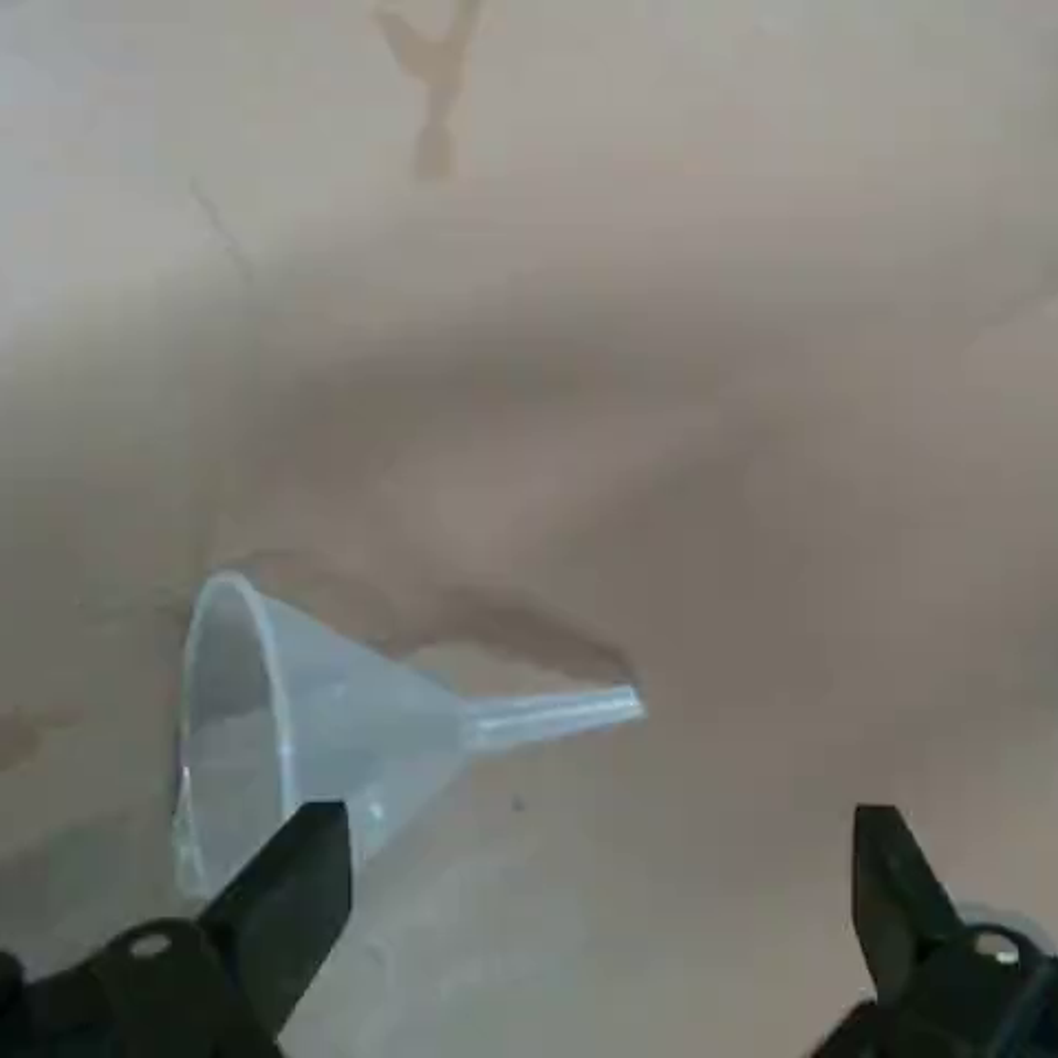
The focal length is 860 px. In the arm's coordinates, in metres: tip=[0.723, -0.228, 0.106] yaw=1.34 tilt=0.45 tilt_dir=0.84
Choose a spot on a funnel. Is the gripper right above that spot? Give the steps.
Funnel: at (298, 715)
Where the gripper would land: (486, 603)
Error right in the image ≈ -0.056 m
Error up in the image ≈ -0.024 m
Image right, in the arm's axes = (cos(yaw), sin(yaw)) = (cos(1.34), sin(1.34)) = (0.229, 0.973)
Image up, in the arm's axes = (-sin(yaw), cos(yaw)) = (-0.973, 0.229)
Move = error right × image right + error up × image up = -0.056 × (0.229, 0.973) + (-0.024) × (-0.973, 0.229) = (0.011, -0.060) m
Target = tip + move = (0.723, -0.228) + (0.011, -0.060) = (0.734, -0.288) m
Distance to move = √(0.011² + (-0.060)²) = 0.061 m
Lined up (within 0.02 m)? 0.061 ≥ 0.02, so no
